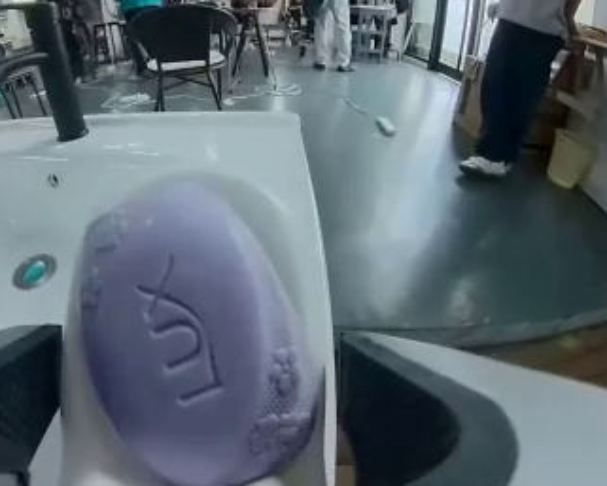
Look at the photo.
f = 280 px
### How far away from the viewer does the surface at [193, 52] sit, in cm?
The surface at [193, 52] sits about 102.1 cm away.

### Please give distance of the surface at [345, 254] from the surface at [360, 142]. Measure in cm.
approx 87.0 cm

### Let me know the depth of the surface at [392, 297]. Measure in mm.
That's 823 mm.

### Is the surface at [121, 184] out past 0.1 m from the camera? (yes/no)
Yes

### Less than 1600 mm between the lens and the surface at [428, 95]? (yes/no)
No

